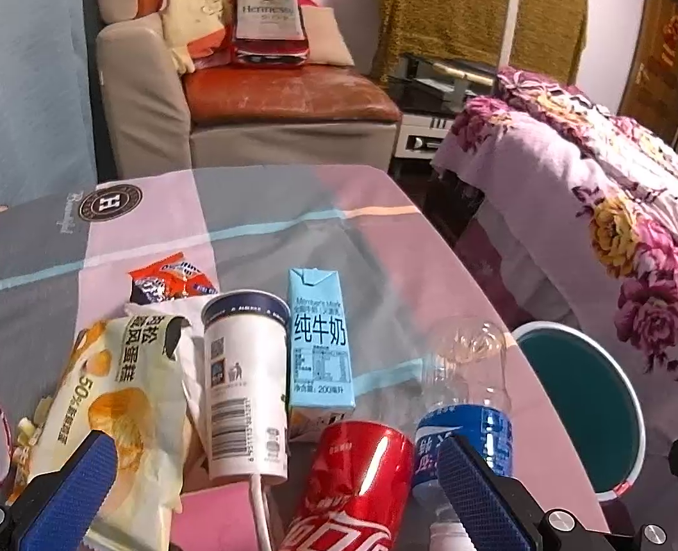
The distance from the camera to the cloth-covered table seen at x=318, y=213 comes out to 17.3 inches.
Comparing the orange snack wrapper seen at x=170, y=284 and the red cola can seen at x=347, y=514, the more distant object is the orange snack wrapper.
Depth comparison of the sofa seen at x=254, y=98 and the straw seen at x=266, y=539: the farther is the sofa.
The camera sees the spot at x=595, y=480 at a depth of 15.1 inches.
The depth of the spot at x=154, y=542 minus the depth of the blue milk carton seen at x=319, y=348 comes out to -5.0 inches.
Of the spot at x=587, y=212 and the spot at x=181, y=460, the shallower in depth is the spot at x=181, y=460.
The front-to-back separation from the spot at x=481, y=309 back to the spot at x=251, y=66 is 32.3 inches.
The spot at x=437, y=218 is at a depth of 41.8 inches.
